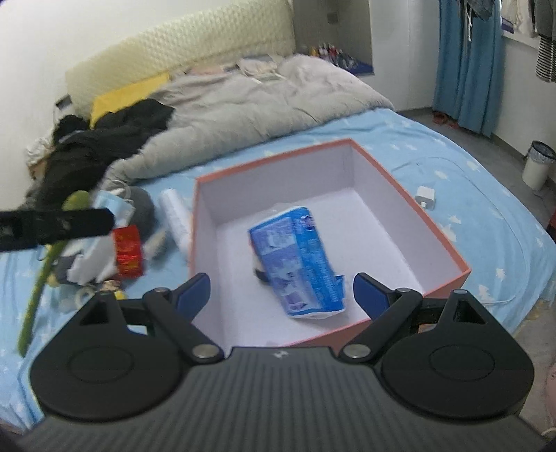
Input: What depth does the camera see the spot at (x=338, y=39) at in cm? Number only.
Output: 174.5
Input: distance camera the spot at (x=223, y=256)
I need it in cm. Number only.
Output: 46.0
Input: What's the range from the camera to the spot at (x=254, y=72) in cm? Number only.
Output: 114.3
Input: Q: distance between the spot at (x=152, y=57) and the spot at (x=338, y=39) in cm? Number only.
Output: 148.3
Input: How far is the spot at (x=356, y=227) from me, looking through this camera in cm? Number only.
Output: 46.0
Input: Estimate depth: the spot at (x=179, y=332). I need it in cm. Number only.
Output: 6.2
